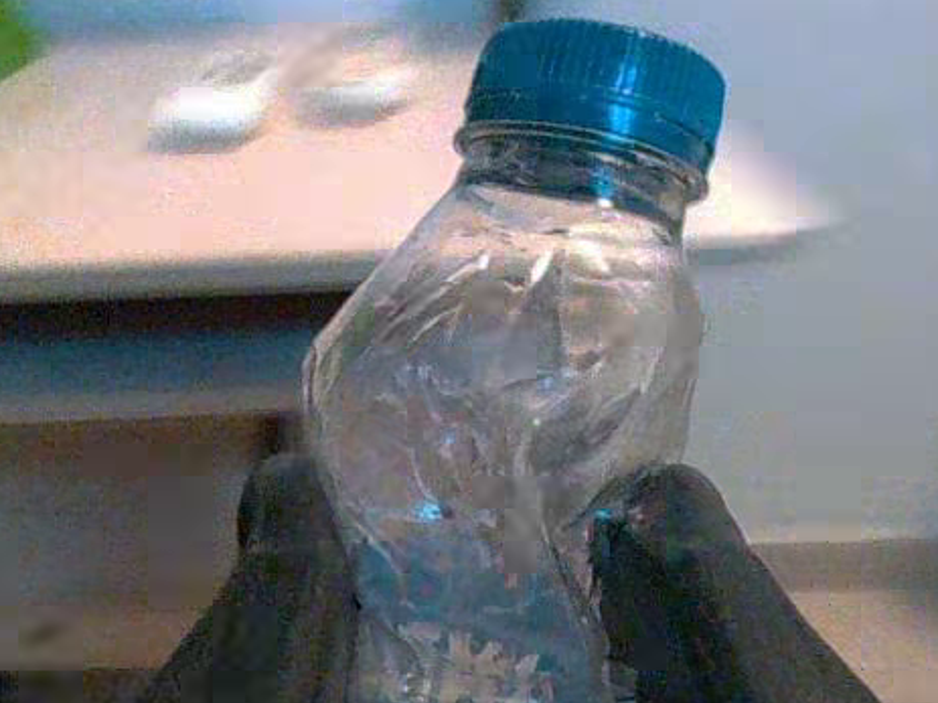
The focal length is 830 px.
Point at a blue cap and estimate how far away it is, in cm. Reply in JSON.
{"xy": [616, 84], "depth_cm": 7.5}
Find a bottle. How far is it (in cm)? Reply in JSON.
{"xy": [503, 373], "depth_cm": 8.2}
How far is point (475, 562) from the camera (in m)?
0.083
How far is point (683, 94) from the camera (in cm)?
7.7
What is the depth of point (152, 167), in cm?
38.9
